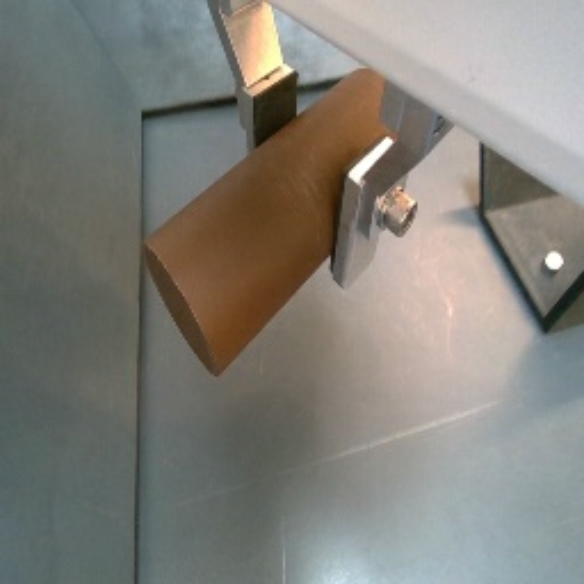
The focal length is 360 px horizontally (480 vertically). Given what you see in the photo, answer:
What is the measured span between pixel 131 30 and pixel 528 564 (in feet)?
1.269

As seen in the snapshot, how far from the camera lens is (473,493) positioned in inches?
7.22

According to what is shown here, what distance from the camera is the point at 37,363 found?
162 millimetres

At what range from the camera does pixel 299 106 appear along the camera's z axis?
327 mm

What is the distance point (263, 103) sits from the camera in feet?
0.469

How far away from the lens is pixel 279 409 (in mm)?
202

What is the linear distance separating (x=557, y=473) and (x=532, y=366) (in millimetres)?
48

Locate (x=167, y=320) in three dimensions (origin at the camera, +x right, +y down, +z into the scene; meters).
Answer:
(-0.075, 0.012, 0.227)

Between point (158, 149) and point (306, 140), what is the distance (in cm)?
20.6

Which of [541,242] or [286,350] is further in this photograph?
[541,242]

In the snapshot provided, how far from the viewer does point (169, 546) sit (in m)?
0.172

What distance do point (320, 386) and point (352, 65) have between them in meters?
0.243

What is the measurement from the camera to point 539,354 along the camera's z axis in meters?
0.219

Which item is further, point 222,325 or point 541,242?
point 541,242

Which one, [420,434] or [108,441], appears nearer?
[108,441]

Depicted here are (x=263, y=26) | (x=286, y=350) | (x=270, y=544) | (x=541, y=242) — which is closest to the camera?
(x=263, y=26)

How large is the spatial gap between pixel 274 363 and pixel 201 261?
11.1 cm

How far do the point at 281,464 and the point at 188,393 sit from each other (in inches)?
2.43

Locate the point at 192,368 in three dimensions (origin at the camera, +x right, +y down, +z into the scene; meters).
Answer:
(-0.055, 0.033, 0.213)

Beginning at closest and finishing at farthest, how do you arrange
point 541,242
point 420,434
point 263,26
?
1. point 263,26
2. point 420,434
3. point 541,242

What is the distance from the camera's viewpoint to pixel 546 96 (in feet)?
0.171

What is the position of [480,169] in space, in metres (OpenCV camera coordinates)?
(0.143, -0.068, 0.259)

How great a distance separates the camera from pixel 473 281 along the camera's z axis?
0.243 metres
